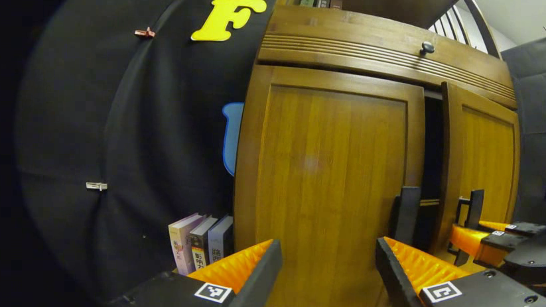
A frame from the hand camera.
What is the depth value of the point at (229, 24), in centimetres? Tell me briefly.
Answer:
Somewhere near 76.6 centimetres.
Give me the depth of the point at (351, 115). [centimetres] Tell me briefly.
Answer:
Around 29.1 centimetres.
what is distance of the point at (337, 261) to the camera
[centimetres] Tell me briefly.
Answer:
It's 28.9 centimetres away.
Figure out whether the point at (154, 134) or the point at (287, 83) is nearer the camera. Tell me briefly.
Answer:
The point at (287, 83) is nearer.
how far away is the point at (471, 164) from the camera in this shot
[centimetres] Tell me briefly.
Answer:
The depth is 19.5 centimetres.
What's the depth of the point at (414, 10) in this frame, in centimetres? Tell me briefly.
Answer:
Maybe 51.8 centimetres.
how far apart the point at (414, 10) and the point at (351, 115)
[centimetres] Tell me briefly.
Answer:
~75.3 centimetres
